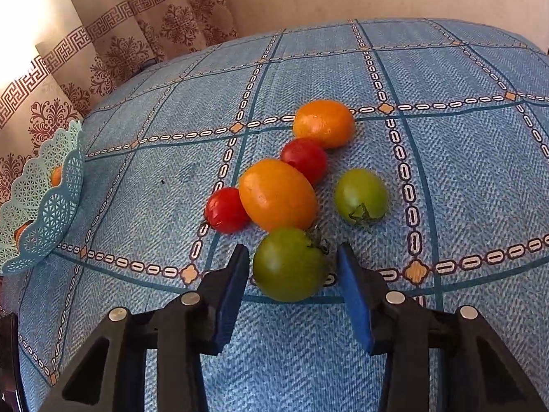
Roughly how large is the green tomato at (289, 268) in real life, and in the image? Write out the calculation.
Actual size ~ 3.3 cm
Endpoints: (263, 239), (313, 294)
Size in pixels = sqrt((313 - 263)**2 + (294 - 239)**2) = 74 px
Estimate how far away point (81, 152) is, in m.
0.19
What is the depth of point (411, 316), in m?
0.06
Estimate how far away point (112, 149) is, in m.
0.25
